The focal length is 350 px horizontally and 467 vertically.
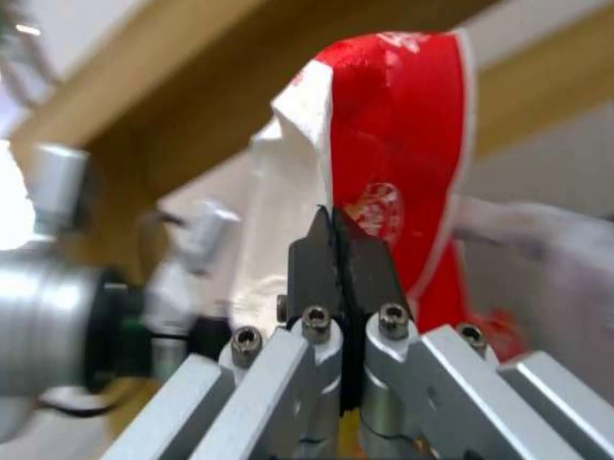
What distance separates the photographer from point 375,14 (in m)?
0.649

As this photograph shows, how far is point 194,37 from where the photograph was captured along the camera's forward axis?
0.553m

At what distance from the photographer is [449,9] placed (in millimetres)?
649

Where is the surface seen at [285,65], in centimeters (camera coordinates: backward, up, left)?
(-72.4, 25.6, 4.5)

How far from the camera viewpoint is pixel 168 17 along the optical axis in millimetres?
561

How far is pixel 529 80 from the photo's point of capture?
1.462 feet

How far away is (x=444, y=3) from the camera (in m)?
0.641

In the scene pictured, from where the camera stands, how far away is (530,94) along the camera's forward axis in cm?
44.8

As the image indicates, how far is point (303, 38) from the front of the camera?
684 millimetres

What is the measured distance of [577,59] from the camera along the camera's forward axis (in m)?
0.427
